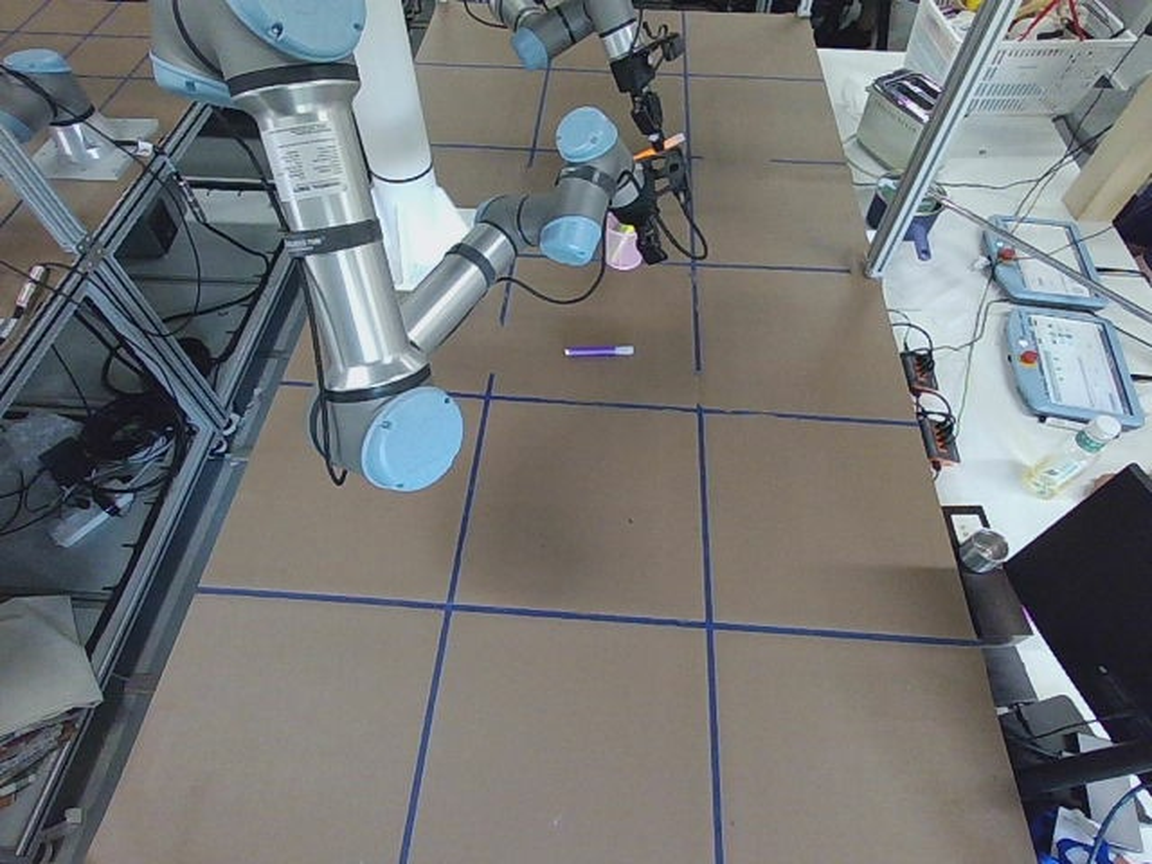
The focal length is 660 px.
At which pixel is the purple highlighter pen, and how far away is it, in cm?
(611, 351), 131.6 cm
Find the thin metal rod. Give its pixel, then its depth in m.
(1122, 303), 1.493 m
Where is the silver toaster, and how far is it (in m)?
(897, 107), 1.752 m
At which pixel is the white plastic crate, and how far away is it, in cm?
(1048, 56), 184.3 cm
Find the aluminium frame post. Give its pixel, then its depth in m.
(951, 123), 1.134 m
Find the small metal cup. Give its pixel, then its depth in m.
(985, 551), 1.095 m
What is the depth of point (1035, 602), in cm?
95.4
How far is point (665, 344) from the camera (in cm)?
133.4
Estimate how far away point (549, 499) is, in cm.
112.9
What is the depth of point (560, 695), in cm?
95.2
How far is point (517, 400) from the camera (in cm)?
125.8
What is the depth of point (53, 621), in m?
1.70
